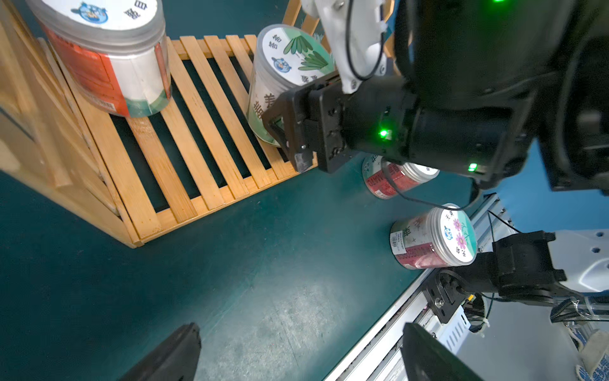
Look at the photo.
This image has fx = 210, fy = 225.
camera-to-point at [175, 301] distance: 210 mm
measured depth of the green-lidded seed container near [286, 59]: 206 mm
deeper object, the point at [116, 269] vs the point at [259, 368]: The point at [259, 368]
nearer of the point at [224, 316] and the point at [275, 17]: The point at [224, 316]
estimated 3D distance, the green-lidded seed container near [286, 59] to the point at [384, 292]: 313 mm
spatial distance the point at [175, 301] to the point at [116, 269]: 59 mm
